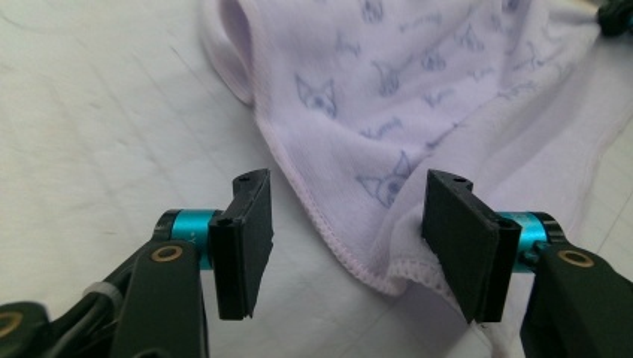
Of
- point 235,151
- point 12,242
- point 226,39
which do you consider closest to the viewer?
point 12,242

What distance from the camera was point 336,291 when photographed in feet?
0.387

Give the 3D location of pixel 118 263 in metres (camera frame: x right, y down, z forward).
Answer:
(-0.066, 0.028, 0.108)

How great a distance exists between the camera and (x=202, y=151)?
14.1cm

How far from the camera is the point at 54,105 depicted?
0.139 meters

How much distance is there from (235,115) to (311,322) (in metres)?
0.100

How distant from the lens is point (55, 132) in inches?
5.17

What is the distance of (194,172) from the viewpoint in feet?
0.439

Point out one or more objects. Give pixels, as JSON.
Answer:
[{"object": "towel", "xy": [388, 112]}]

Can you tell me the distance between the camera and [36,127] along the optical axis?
13.1 cm

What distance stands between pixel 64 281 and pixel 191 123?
7.8cm

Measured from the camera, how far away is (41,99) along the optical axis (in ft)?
0.456

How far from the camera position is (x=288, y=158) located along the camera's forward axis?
0.378 feet

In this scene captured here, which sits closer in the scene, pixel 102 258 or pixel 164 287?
pixel 164 287

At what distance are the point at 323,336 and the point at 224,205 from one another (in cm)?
6.1

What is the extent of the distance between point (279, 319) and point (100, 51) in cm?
15.8

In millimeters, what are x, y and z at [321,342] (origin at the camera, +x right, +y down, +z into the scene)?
(2, 54, 107)

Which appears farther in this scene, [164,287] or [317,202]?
[317,202]
